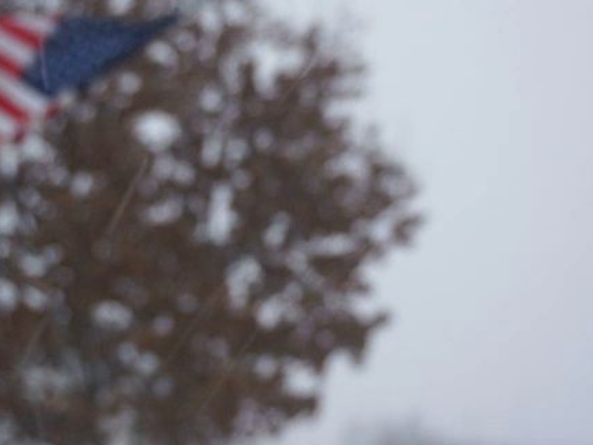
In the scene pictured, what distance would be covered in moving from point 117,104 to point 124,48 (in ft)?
19.1

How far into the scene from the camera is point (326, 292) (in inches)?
581

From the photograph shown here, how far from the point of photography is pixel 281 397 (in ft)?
46.0

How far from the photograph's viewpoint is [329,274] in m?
14.7

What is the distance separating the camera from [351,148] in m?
14.9

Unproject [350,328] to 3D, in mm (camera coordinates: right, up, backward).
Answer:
(567, -1120, -14764)

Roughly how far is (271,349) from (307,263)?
1.04 metres

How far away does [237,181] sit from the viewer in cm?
1441

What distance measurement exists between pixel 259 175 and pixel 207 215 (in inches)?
27.9

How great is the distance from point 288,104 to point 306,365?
2.75 metres

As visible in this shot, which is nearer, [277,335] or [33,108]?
[33,108]

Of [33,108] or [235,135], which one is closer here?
[33,108]

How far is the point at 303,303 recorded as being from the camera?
14.5 metres

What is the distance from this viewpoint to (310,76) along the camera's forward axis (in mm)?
14748

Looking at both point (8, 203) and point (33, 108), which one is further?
point (8, 203)

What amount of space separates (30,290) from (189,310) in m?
1.60

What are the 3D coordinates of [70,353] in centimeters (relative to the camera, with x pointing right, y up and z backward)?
(-235, -136, -1447)

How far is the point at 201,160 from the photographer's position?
14510 mm

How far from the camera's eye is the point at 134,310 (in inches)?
547

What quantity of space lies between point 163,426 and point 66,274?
1.80m

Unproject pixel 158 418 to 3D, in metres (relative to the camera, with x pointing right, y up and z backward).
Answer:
(-1.38, -1.96, -13.95)
